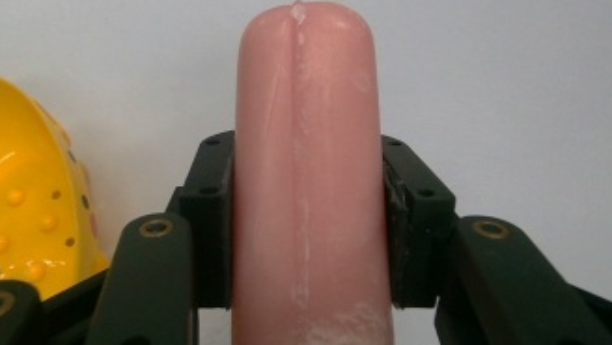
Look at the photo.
Input: Please give distance of the pink sausage seen at (308, 204) from point (211, 170).
Output: approximately 2.4 cm
Input: is the camera less than 10 cm away from point (258, 146)
Output: yes
Input: Compute the depth of point (555, 140) in camera coordinates.
Output: approximately 22.6 cm
